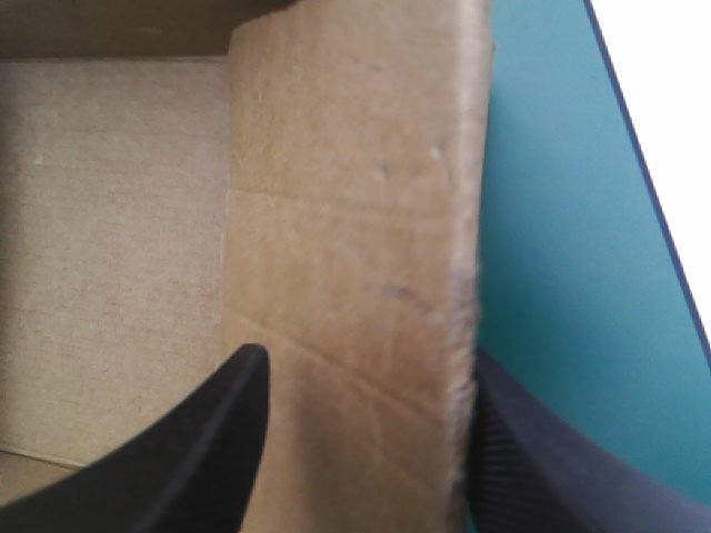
estimated 3D distance, the surface at (479, 474) to the surface at (649, 396) (mm): 117
the surface at (479, 474) depth (from camera) (mm): 102
depth at the surface at (648, 107) (mm): 197
the surface at (652, 100) z-depth (mm): 197
depth to the surface at (568, 39) (mm): 197
depth of the surface at (572, 28) (mm): 197
the surface at (698, 88) → the surface at (652, 100) length (mm): 15
